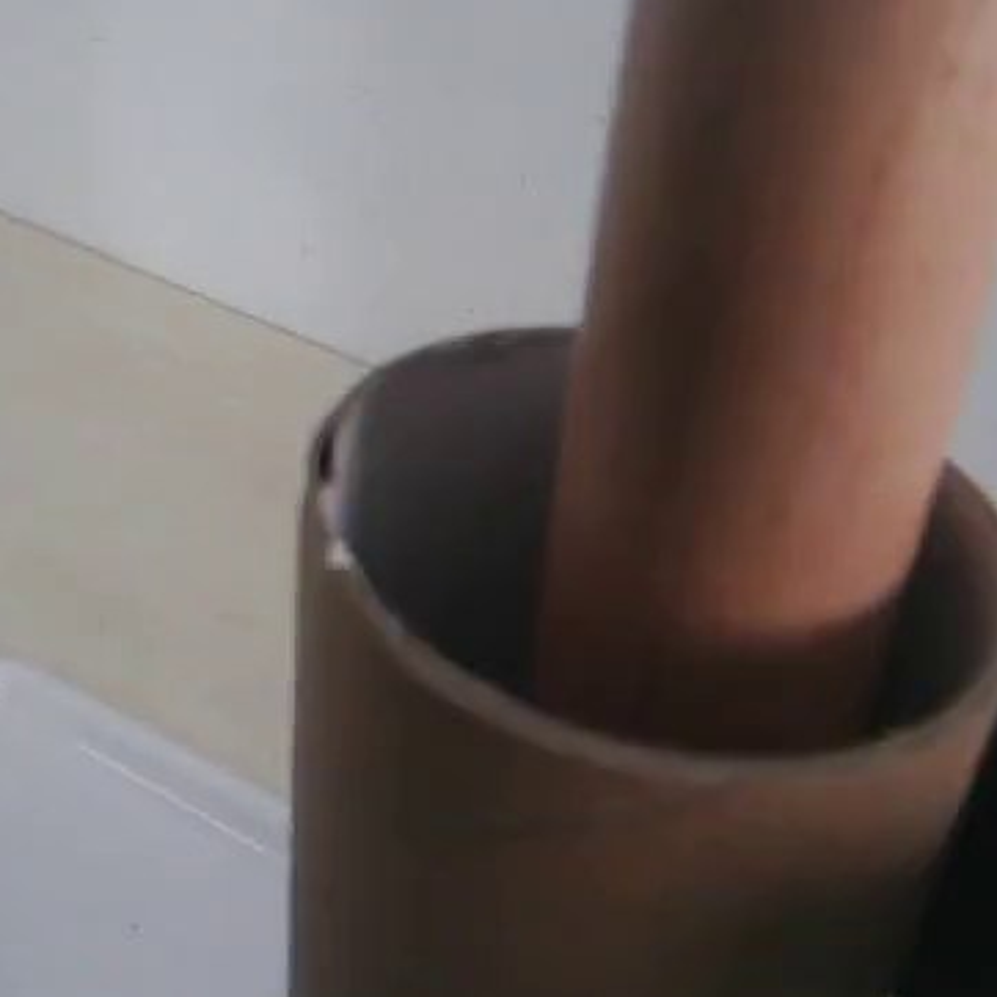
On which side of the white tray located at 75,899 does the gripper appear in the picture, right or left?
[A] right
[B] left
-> [A]
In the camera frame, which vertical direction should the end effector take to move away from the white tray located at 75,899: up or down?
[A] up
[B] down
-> [A]
